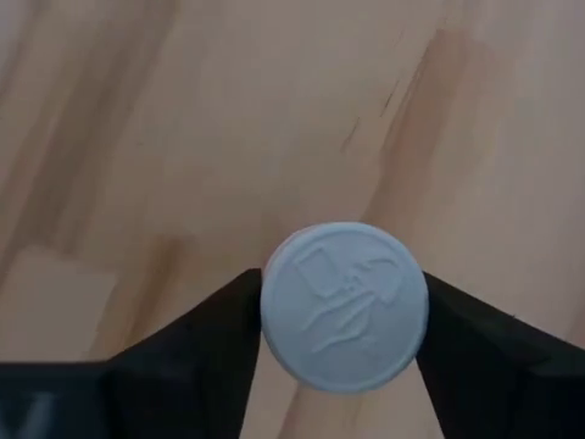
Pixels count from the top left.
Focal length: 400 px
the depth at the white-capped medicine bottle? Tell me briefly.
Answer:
Roughly 3.3 inches.
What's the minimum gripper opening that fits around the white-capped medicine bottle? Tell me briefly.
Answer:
Maybe 1.5 inches.
